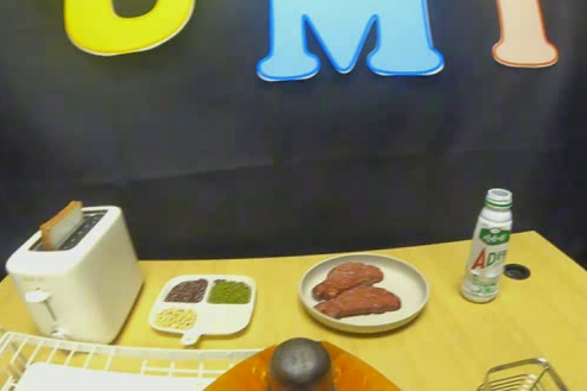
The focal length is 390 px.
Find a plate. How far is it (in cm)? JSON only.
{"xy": [401, 282], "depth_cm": 60.3}
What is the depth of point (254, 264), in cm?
70.8
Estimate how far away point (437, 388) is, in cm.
37.9
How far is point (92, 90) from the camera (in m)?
0.643
